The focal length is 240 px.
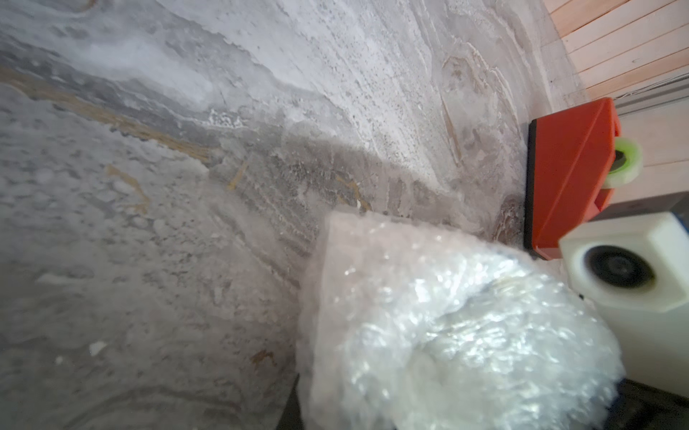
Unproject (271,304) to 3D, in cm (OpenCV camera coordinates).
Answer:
(-2.8, 3.3, 10.0)

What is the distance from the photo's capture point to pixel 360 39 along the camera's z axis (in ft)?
0.45

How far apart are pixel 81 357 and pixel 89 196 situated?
44 millimetres

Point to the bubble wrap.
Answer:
[447,328]

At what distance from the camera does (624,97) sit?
520 mm

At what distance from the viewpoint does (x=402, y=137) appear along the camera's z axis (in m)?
0.15

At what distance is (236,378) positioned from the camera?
0.09 metres

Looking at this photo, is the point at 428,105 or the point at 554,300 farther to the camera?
the point at 428,105

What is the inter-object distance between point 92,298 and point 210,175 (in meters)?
0.05

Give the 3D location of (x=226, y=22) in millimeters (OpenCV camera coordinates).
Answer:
(-44, -74, 96)

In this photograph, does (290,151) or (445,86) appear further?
(445,86)

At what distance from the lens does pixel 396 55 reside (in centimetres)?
15.5

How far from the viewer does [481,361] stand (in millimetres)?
89

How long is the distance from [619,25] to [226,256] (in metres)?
0.66

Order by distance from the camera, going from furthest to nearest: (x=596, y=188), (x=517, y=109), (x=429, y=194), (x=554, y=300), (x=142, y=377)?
(x=517, y=109) > (x=596, y=188) > (x=429, y=194) > (x=554, y=300) > (x=142, y=377)

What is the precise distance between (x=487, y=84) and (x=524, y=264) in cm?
19.5

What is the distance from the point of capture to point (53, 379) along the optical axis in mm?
65

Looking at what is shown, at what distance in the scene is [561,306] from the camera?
0.322 ft
